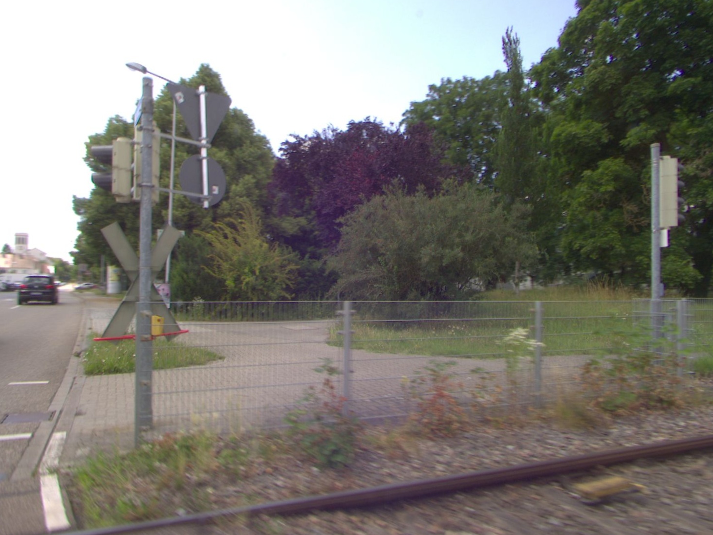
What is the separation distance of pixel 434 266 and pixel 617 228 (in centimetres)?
1263

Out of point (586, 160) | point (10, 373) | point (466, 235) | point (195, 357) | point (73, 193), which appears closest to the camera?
point (10, 373)

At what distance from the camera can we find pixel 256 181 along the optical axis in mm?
33526

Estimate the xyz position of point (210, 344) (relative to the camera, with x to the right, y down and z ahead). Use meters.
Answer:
(-3.35, 1.68, 10.78)

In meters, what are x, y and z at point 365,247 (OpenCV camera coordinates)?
(0.25, -0.57, 14.26)

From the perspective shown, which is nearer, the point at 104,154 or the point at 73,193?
the point at 104,154

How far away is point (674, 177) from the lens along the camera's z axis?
319 inches

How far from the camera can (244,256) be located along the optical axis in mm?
17491

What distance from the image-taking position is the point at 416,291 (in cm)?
1291

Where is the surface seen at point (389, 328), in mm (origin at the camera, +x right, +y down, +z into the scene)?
(874, 1606, 13133)

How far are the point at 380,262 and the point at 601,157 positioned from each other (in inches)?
661

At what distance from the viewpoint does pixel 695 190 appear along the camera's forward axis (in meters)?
18.4

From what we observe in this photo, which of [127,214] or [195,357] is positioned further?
[127,214]

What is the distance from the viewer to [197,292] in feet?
54.8

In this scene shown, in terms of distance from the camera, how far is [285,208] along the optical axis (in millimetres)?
25615

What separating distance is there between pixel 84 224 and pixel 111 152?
30735 mm

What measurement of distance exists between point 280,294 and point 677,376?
13.5 m

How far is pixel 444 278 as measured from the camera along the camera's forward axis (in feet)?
43.7

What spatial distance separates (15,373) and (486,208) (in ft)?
36.2

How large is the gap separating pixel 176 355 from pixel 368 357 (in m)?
3.67

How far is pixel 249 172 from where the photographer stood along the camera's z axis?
33.7 m

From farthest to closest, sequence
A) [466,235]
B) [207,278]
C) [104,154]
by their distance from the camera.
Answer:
[207,278] > [466,235] > [104,154]

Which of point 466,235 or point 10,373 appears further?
point 466,235
